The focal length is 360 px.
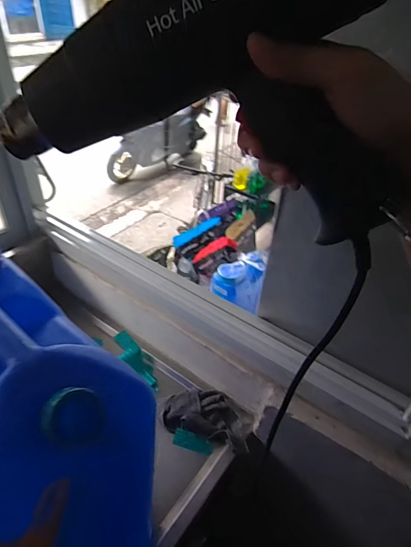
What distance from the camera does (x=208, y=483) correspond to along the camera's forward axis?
0.575m

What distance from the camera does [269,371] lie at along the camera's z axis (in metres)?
0.602

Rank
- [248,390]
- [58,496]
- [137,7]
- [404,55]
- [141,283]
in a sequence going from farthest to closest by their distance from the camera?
[141,283] > [248,390] > [404,55] > [58,496] > [137,7]

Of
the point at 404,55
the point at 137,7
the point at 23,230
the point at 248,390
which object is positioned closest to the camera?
the point at 137,7

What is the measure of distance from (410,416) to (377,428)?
0.049 metres

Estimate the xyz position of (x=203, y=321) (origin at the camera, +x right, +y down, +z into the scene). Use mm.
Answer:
(-3, 87, 656)

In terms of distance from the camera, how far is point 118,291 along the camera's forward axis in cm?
76.1

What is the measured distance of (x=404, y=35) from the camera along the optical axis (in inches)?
19.66

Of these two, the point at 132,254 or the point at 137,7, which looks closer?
the point at 137,7

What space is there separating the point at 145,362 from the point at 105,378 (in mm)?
474

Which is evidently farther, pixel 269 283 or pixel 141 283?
pixel 141 283

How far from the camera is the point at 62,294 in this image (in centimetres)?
89.2

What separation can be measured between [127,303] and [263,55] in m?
0.613

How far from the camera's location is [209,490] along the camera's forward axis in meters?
0.564

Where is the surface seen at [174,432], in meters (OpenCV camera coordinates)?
(-0.055, 0.285, 0.642)

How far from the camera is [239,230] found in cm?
203.6

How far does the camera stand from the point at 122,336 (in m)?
0.803

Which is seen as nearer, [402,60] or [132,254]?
[402,60]

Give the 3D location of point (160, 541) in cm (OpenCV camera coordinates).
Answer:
(-6.7, 39.3, 52.1)

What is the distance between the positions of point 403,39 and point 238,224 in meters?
1.579

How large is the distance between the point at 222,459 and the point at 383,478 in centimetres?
24.5

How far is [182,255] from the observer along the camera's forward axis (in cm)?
193.4

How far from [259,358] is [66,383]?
39.4cm
